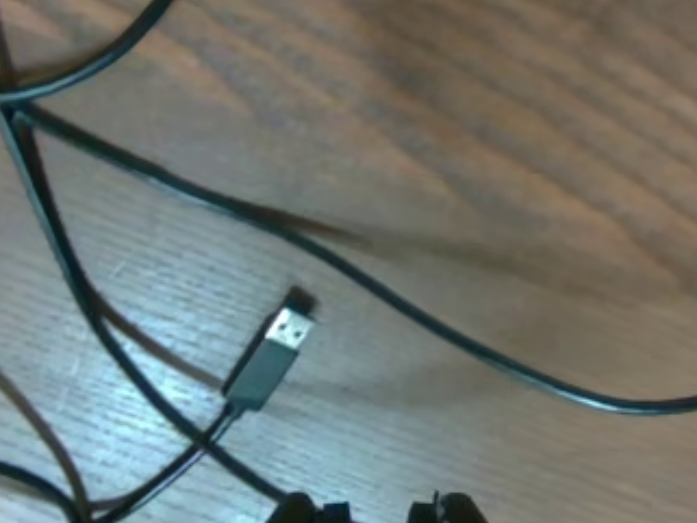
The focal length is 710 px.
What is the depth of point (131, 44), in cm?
21.9
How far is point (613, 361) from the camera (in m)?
0.256
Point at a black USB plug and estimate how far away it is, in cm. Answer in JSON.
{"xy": [270, 354], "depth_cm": 23.7}
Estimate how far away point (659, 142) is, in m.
0.239
